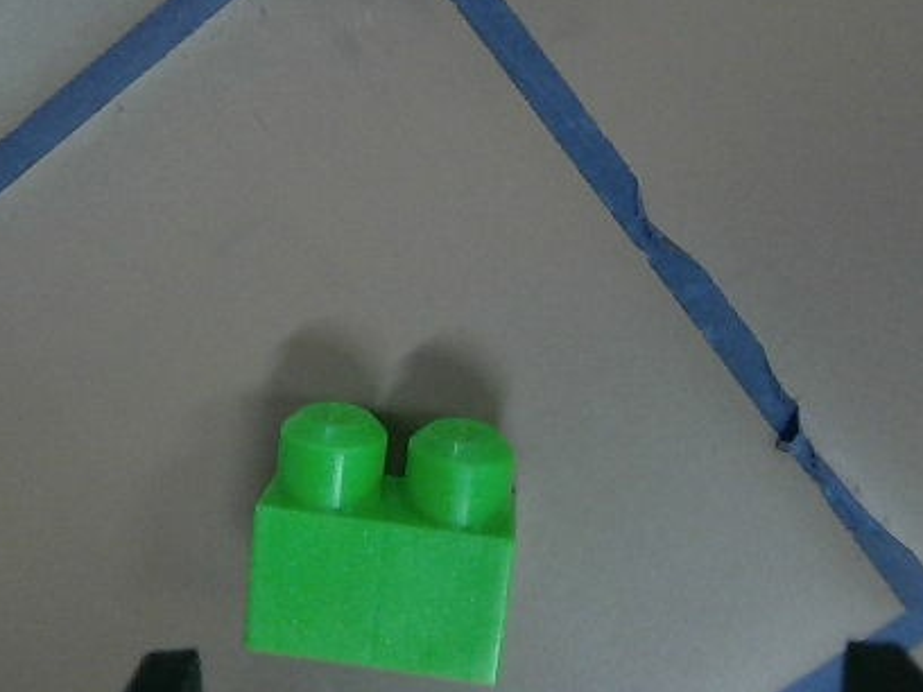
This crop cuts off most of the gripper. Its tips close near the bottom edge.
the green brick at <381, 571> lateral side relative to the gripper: left
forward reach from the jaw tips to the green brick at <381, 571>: 3.4in
